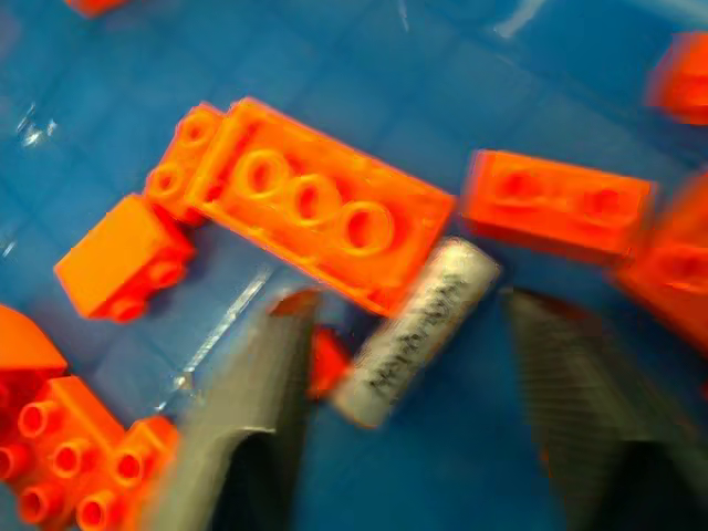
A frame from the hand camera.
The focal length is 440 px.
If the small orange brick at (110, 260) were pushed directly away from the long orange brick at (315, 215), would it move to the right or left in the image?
left

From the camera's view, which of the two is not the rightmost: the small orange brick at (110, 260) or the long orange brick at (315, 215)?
the small orange brick

